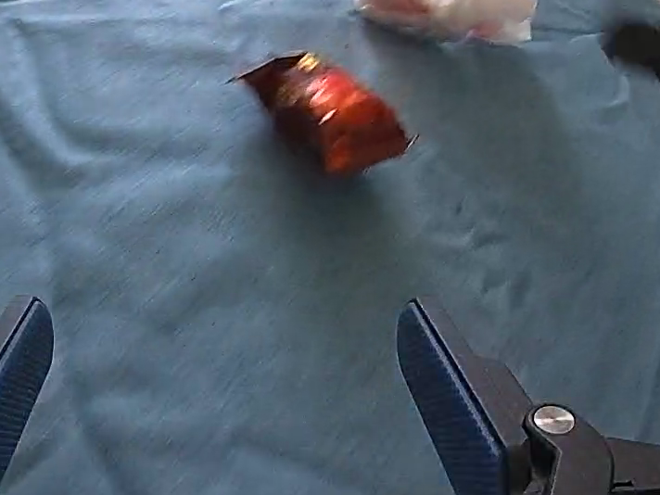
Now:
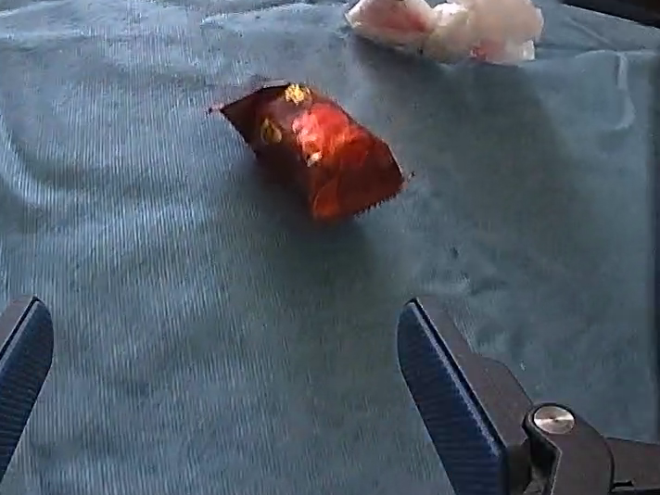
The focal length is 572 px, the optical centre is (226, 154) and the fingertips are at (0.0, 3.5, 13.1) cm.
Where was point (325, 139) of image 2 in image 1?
[336, 101]
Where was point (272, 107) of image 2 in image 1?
[288, 75]
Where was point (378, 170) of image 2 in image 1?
[386, 131]
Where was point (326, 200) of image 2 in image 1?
[339, 154]
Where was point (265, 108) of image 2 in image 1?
[281, 76]
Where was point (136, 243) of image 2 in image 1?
[165, 197]
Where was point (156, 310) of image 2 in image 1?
[184, 257]
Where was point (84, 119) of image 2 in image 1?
[115, 90]
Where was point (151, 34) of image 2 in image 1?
[173, 17]
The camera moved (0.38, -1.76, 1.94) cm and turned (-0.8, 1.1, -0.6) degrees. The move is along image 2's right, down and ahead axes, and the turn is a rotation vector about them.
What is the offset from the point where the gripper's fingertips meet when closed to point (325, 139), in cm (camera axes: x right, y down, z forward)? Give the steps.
In image 1: (336, 101)
Lens distortion: small
Corrected for the turn = (336, 101) rotated by (0.8, -1.1, 0.6) degrees = (325, 94)
Disparity in y = 94 − 139 = -45 px
Pixels from centre = 94 − 154 = -60 px
Depth = (focal length × move down − pixels from centre × move ahead) / disparity = (572 × (-1.76) − (-60) × 1.94) / (-45) = (-1006.72 − (-116.4)) / (-45) = -890.32 / (-45) = 19.8 cm
Right of the camera = (x − centre x) × depth / focal length = (325 − 226) × 19.8 / 572 = 3.4 cm
Down from the camera = (y − centre y) × depth / focal length = (139 − 154) × 19.8 / 572 = -0.5 cm
Offset = (right, down, depth) − fingertips = (3.4, -0.5, 19.8) − (0.0, 3.5, 13.1) = (3.4, -4.0, 6.7) cm
Between the fingers? no
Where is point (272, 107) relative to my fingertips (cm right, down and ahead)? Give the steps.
In image 1: (288, 75)
Lens distortion: small
Corrected for the turn = (288, 75) rotated by (0.8, -1.1, 0.6) degrees = (278, 68)
Disparity in y = 68 − 107 = -39 px
Pixels from centre = 68 − 154 = -86 px
Depth = (focal length × move down − pixels from centre × move ahead) / disparity = (572 × (-1.76) − (-86) × 1.94) / (-39) = (-1006.72 − (-166.84)) / (-39) = -839.88 / (-39) = 21.5 cm
Right of the camera = (x − centre x) × depth / focal length = (272 − 226) × 21.5 / 572 = 1.7 cm
Down from the camera = (y − centre y) × depth / focal length = (107 − 154) × 21.5 / 572 = -1.8 cm
Offset = (right, down, depth) − fingertips = (1.7, -1.8, 21.5) − (0.0, 3.5, 13.1) = (1.7, -5.3, 8.4) cm
Between the fingers? no
